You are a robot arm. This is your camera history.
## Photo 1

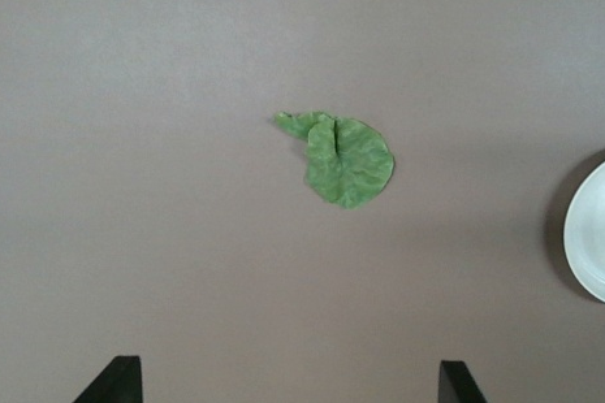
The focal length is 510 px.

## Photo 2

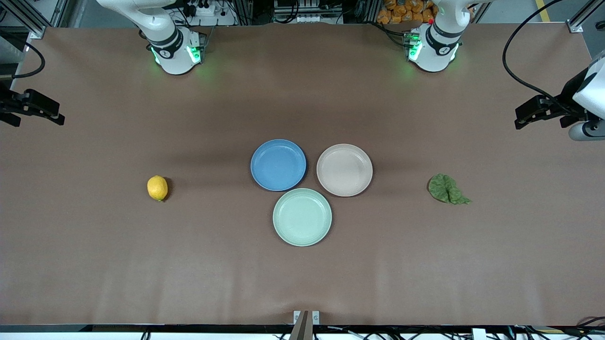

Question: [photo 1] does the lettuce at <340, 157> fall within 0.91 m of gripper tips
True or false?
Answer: true

